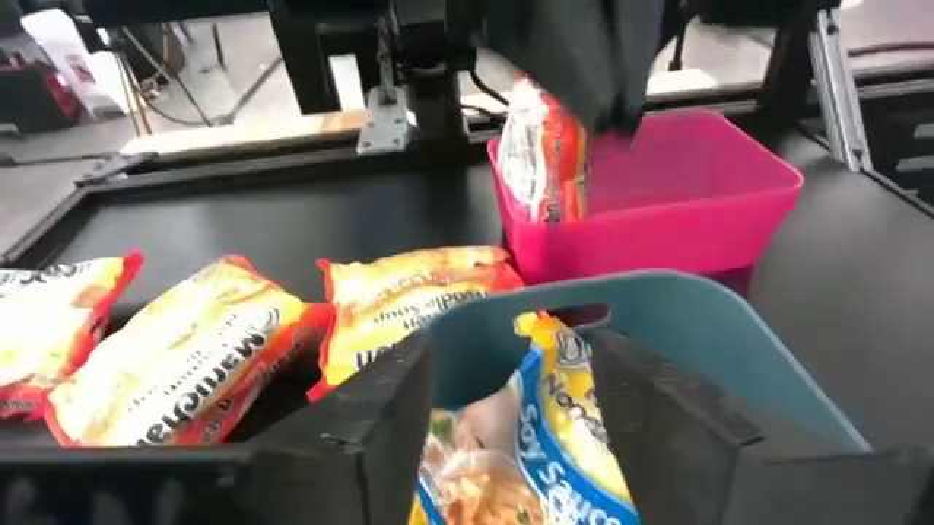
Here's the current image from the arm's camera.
Prompt: Toward the blue-and-yellow packet at (x=549, y=438), does the orange packet at (x=540, y=153) need to move up or down in the image? Answer in JSON.
Response: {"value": "down"}

Prompt: Which way does the orange packet at (x=540, y=153) need to move relative to the camera to reach the blue-and-yellow packet at (x=549, y=438), farther or closer? Answer in JSON.
Response: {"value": "closer"}

Prompt: Is the gripper to the right or left of the orange packet at (x=540, y=153) in the image? Answer in JSON.
Response: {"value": "left"}

Prompt: On which side of the gripper's jaws does the blue-and-yellow packet at (x=549, y=438) appear in the photo, left or right? Answer in JSON.
Response: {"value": "right"}

